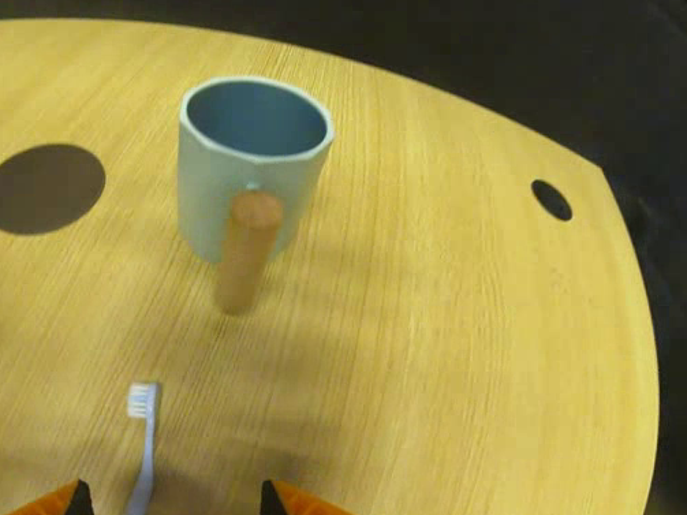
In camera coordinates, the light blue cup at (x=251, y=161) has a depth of 18.5 cm.
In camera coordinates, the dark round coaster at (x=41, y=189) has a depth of 24.2 cm.
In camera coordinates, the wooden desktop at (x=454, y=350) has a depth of 27.8 cm.
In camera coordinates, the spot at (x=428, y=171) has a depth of 38.5 cm.
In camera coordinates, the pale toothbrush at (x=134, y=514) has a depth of 15.1 cm.
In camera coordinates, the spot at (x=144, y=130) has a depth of 30.7 cm.
